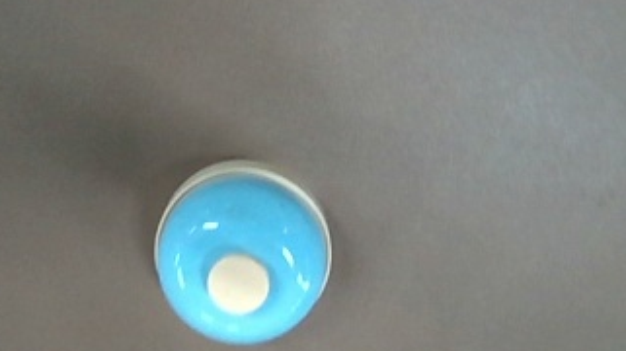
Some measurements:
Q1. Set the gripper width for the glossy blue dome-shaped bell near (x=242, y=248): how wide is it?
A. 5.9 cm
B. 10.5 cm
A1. A

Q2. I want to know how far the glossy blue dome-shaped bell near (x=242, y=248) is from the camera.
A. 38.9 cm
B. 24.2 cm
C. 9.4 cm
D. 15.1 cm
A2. B

